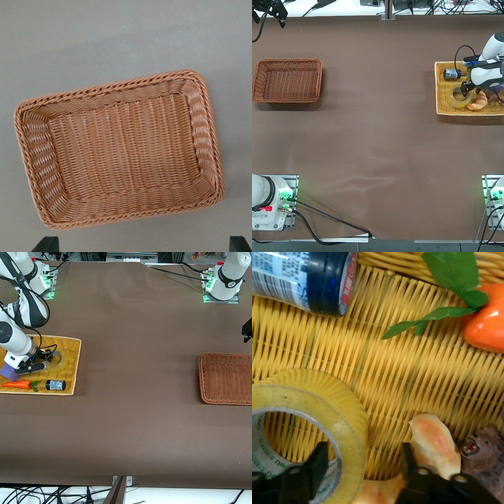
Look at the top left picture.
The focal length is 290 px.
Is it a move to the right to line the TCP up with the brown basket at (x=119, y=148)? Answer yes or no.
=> no
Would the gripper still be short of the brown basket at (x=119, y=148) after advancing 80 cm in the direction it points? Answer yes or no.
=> no
